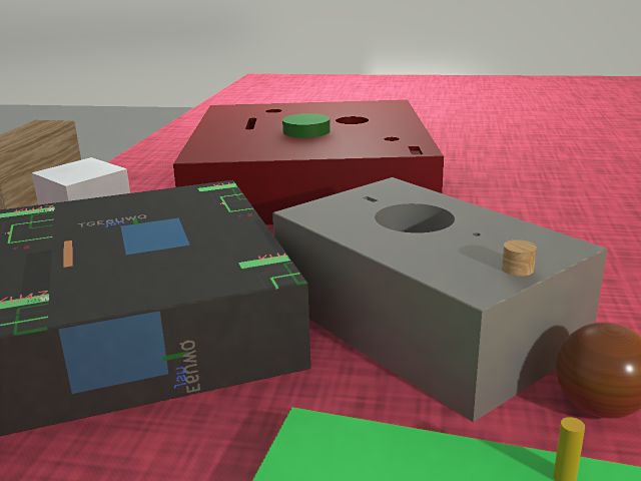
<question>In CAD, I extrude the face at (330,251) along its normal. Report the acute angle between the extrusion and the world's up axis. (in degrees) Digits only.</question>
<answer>90</answer>
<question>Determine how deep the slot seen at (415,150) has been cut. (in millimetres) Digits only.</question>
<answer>4</answer>
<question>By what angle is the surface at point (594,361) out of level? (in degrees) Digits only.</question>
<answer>52</answer>
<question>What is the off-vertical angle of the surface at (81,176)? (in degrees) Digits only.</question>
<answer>88</answer>
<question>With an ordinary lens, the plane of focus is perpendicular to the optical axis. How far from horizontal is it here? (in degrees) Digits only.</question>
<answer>66</answer>
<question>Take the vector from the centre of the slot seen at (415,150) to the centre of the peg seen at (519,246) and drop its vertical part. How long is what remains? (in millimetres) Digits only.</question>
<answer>225</answer>
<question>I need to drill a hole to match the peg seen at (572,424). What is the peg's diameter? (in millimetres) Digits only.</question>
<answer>8</answer>
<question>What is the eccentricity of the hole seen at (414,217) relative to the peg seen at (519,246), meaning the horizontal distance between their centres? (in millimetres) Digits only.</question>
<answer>80</answer>
